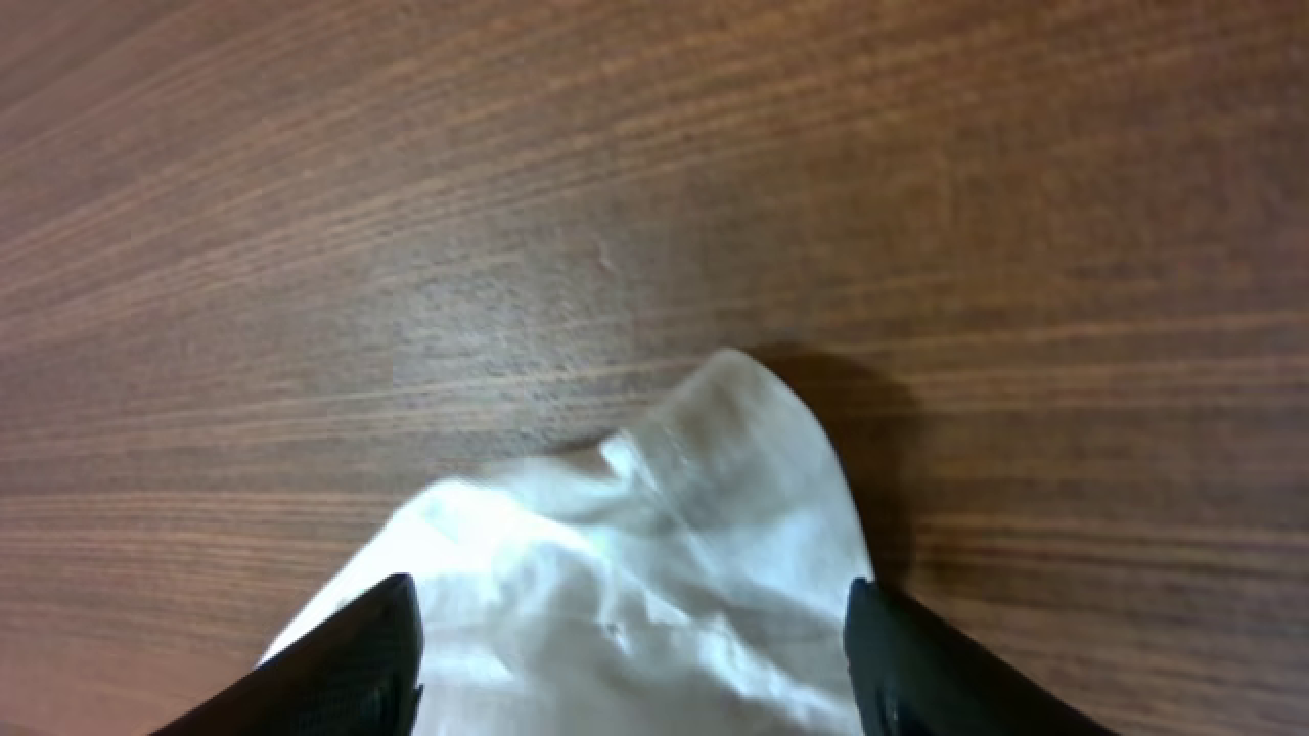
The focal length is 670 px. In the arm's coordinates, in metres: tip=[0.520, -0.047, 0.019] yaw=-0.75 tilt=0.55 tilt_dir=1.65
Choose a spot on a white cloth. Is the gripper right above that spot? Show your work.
White cloth: at (635, 565)
Going straight down, the gripper lands at: (696, 563)
Gap right in the image ≈ -0.011 m
Gap up in the image ≈ -0.002 m
Image right, in the arm's axes = (cos(yaw), sin(yaw)) = (cos(-0.75), sin(-0.75)) = (0.732, -0.682)
Image up, in the arm's axes = (-sin(yaw), cos(yaw)) = (0.682, 0.732)
Move = gap right * image right + gap up * image up = -0.011 * (0.732, -0.682) + (-0.002) * (0.682, 0.732) = (-0.009, 0.006) m
Goal = tip + move = (0.520, -0.047) + (-0.009, 0.006) = (0.511, -0.041) m
Length of the move = sqrt((-0.009)^2 + 0.006^2) = 0.011 m
Lined up (within 0.02 m)? 0.011 < 0.02, so yes
